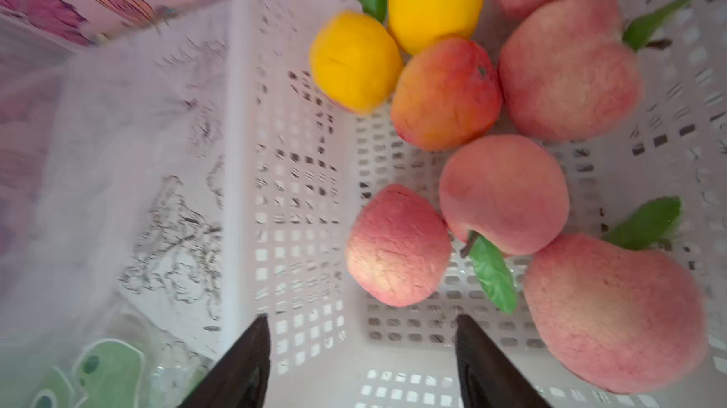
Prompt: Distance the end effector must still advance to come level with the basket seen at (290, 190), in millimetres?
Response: 103 millimetres

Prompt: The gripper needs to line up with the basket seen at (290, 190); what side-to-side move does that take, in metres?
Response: 0.050 metres to the left

